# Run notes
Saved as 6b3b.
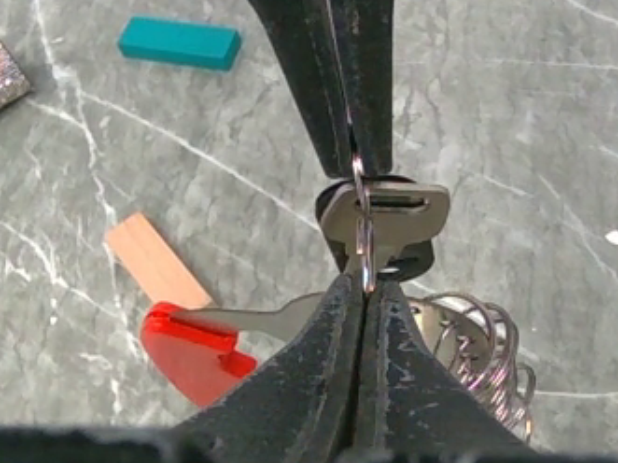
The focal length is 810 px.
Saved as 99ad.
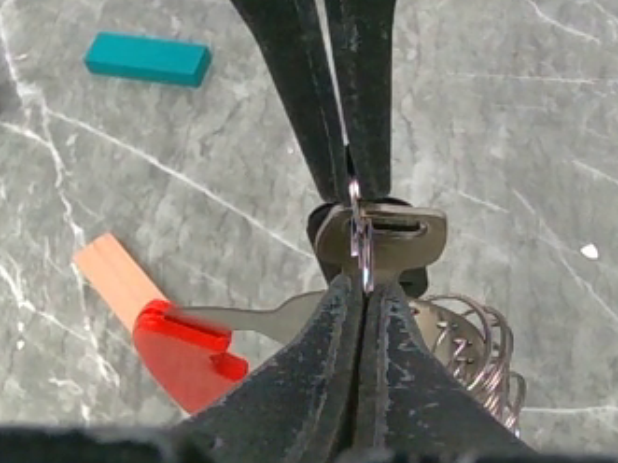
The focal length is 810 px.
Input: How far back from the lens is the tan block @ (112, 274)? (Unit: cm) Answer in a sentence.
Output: The z-distance from the camera to the tan block @ (112, 274) is 44.2 cm.
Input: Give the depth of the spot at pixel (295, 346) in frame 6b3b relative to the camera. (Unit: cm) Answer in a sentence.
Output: The spot at pixel (295, 346) in frame 6b3b is at a depth of 10.9 cm.
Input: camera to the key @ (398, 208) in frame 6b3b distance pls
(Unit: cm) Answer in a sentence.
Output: The range from the camera to the key @ (398, 208) in frame 6b3b is 14.8 cm.
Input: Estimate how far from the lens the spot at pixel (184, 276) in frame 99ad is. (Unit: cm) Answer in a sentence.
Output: The estimated depth of the spot at pixel (184, 276) in frame 99ad from the camera is 45.1 cm.
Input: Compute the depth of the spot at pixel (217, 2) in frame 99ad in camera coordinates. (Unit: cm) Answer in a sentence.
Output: By my estimate, the spot at pixel (217, 2) in frame 99ad is 55.2 cm from the camera.
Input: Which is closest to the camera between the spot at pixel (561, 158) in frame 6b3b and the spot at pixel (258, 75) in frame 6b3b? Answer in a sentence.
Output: Of the spot at pixel (561, 158) in frame 6b3b and the spot at pixel (258, 75) in frame 6b3b, nearest the camera position is the spot at pixel (561, 158) in frame 6b3b.
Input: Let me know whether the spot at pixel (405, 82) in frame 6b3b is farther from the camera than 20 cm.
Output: Yep.
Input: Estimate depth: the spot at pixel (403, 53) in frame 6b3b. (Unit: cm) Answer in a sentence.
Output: The spot at pixel (403, 53) in frame 6b3b has a depth from the camera of 50.3 cm.
